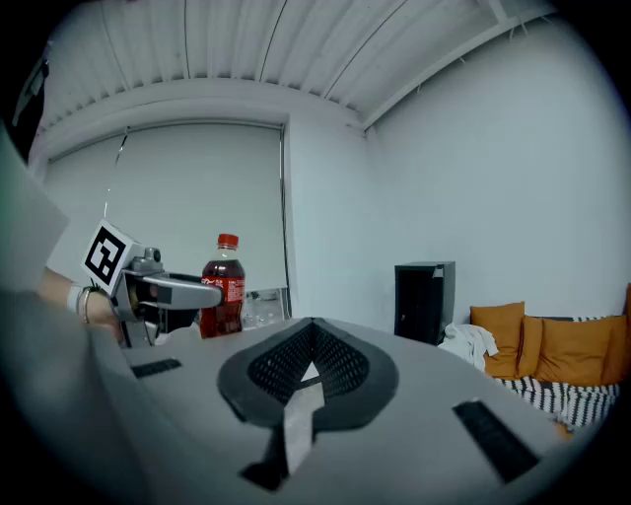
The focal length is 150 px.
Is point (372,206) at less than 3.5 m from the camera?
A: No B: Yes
B

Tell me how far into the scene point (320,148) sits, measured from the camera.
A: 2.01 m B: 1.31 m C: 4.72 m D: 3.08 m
B

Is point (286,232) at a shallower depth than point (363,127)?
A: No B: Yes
B

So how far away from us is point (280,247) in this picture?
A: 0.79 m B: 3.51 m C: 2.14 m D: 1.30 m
D

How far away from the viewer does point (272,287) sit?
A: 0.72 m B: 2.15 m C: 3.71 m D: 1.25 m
D

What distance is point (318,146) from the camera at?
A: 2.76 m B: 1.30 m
B

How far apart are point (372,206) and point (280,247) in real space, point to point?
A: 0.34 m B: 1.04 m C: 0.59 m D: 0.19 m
B

